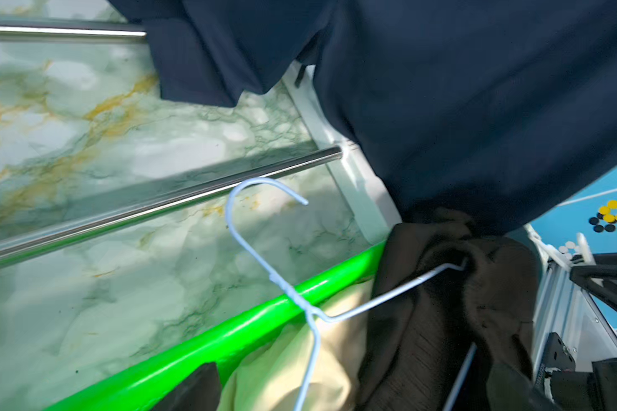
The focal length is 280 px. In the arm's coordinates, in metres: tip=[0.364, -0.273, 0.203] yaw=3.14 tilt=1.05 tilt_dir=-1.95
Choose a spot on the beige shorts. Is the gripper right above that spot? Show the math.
Beige shorts: at (281, 386)
Spot straight below the gripper: (239, 374)
Gap right in the picture ≈ 0.017 m
Gap up in the picture ≈ -0.007 m
Picture right, in the arm's axes = (cos(yaw), sin(yaw)) = (cos(3.14), sin(3.14)) = (-1.000, 0.002)
Picture up, in the arm's axes = (-sin(yaw), cos(yaw)) = (-0.002, -1.000)
Move = gap right × picture right + gap up × picture up = 0.017 × (-1.000, 0.002) + (-0.007) × (-0.002, -1.000) = (-0.017, 0.007) m
Target = tip + move = (0.364, -0.273) + (-0.017, 0.007) = (0.347, -0.266) m
Distance to move = √((-0.017)² + 0.007²) = 0.018 m
Lined up (within 0.02 m)? 0.018 < 0.02, so yes
